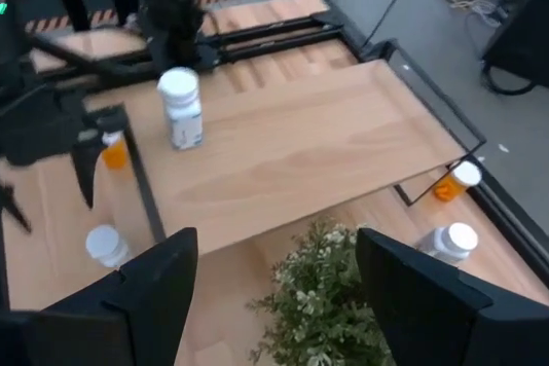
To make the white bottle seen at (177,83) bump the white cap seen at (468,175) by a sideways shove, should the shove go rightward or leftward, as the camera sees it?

rightward

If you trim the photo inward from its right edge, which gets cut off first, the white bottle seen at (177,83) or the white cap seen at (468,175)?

the white cap

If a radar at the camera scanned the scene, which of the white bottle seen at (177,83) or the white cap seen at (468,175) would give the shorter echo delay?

the white bottle

